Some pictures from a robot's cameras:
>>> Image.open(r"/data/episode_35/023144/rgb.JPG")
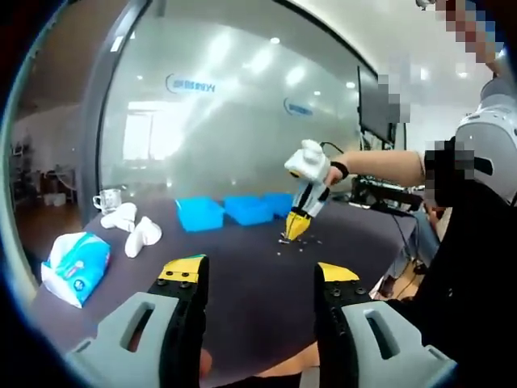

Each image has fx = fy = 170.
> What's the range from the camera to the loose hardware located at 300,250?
I'd estimate 36.3 cm.
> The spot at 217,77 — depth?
Roughly 67.3 cm.
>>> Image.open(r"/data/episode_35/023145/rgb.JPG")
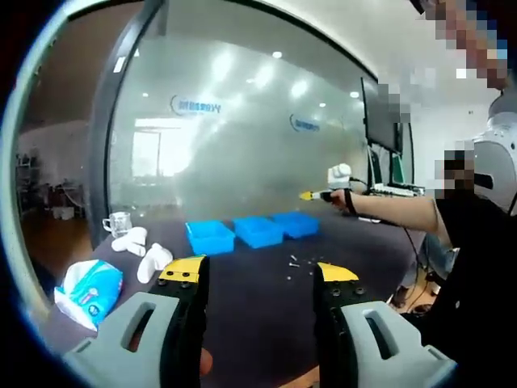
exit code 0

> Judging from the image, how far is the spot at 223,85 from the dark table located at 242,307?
It's about 86.8 cm.
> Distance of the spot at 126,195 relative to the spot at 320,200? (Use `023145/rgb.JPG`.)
Roughly 110.6 cm.
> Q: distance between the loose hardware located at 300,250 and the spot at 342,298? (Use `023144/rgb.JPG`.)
They're about 31.6 cm apart.
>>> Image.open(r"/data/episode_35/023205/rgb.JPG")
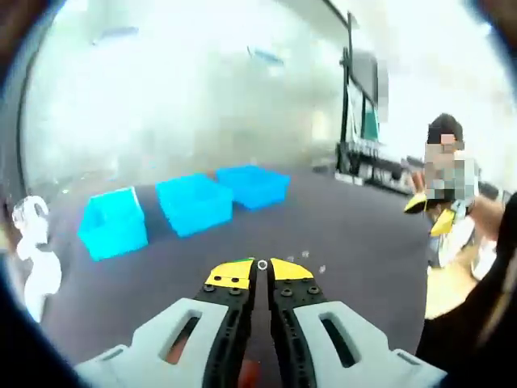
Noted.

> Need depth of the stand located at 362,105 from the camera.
Looks like 115.2 cm.
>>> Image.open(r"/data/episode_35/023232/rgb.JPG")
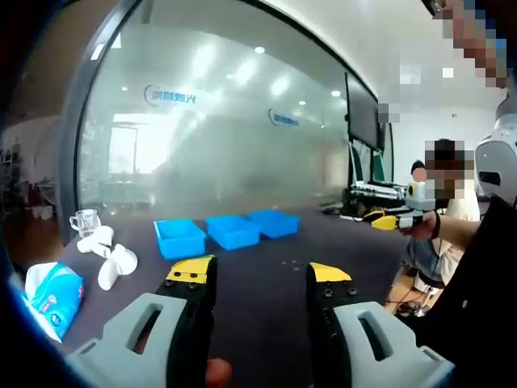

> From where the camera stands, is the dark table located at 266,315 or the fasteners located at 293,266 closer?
The dark table is closer.
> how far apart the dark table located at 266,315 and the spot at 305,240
~37.1 cm
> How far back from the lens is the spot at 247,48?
It's 74.5 cm away.
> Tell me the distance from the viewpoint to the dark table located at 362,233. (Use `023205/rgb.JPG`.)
28.2 cm from the camera.
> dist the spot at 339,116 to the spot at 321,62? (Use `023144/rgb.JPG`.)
My estimate is 46.1 cm.
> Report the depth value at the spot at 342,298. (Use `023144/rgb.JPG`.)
The camera is 6.4 cm from the spot at 342,298.
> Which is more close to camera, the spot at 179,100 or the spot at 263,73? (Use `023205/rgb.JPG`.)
The spot at 179,100 is the nearer one.
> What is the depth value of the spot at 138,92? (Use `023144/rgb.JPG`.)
It's 49.7 cm away.
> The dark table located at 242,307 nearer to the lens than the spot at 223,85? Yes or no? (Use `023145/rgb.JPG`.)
Yes.
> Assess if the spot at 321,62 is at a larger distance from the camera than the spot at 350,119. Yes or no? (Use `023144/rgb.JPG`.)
No.
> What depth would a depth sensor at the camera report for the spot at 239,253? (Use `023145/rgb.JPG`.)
Looks like 44.9 cm.
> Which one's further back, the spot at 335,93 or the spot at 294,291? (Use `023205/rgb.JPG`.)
The spot at 335,93, I'd say.
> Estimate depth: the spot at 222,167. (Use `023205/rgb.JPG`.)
It's about 68.0 cm away.
